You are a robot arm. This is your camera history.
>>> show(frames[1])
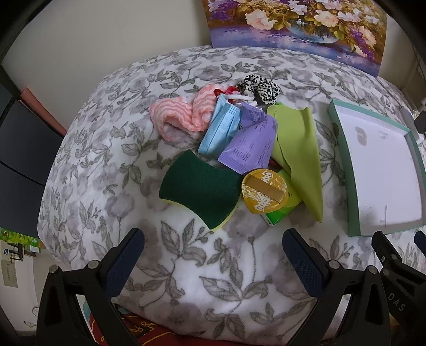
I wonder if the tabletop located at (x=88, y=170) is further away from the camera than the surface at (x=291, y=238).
yes

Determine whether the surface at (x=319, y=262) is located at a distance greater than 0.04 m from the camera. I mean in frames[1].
yes

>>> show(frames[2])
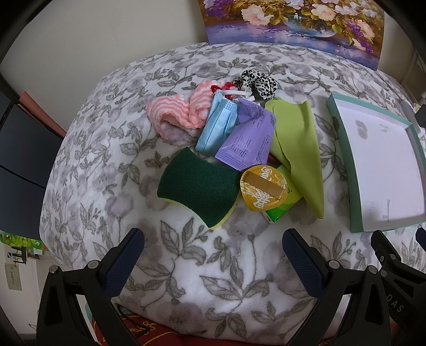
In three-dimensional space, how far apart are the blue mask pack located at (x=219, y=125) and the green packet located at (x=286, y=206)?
about 0.123 m

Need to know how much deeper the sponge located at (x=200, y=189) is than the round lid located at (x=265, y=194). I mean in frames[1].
about 0.027 m

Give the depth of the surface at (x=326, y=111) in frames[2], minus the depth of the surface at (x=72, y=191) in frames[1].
-0.064 m

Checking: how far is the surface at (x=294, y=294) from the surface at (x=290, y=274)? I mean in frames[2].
about 0.028 m

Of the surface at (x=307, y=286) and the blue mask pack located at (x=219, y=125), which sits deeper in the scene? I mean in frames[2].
the blue mask pack located at (x=219, y=125)

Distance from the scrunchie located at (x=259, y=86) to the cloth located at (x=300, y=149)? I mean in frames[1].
about 0.120 m

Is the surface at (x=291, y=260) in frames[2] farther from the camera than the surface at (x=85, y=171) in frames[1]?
no

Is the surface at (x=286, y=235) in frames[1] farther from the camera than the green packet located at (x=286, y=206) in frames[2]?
no

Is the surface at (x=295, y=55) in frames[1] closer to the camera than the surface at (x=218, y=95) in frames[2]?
no

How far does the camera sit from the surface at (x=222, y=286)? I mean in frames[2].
about 0.169 m

